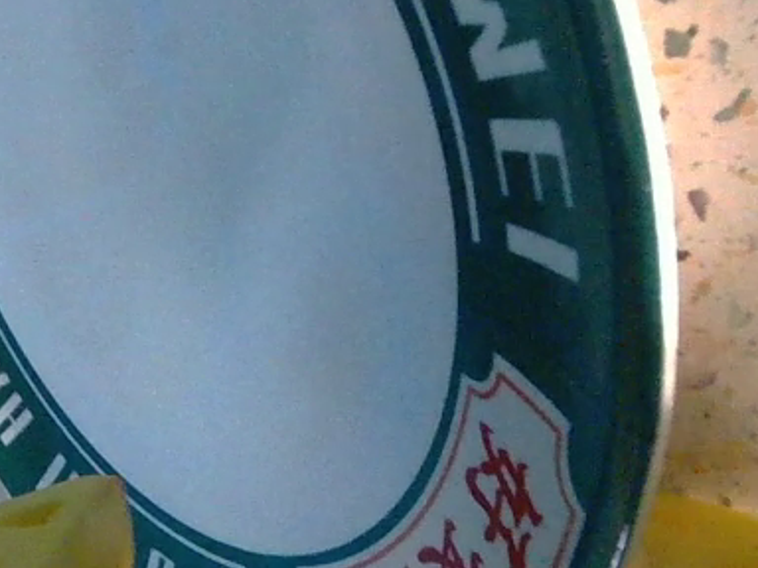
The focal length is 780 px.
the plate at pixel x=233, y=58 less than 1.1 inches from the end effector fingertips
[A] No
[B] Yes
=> [A]
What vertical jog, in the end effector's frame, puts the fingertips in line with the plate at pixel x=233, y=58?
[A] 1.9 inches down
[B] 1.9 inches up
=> [B]
